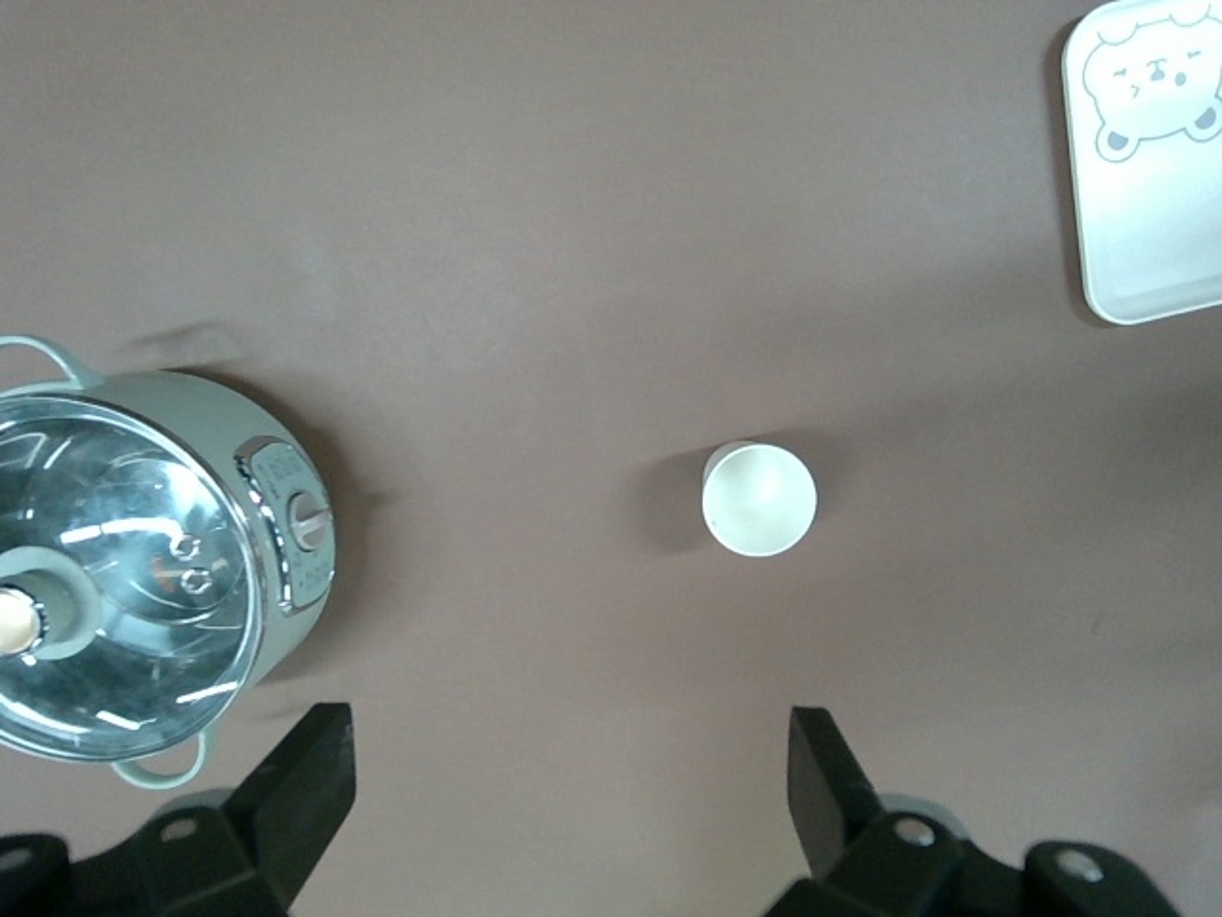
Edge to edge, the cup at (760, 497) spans three inches.
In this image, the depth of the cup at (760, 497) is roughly twenty inches.
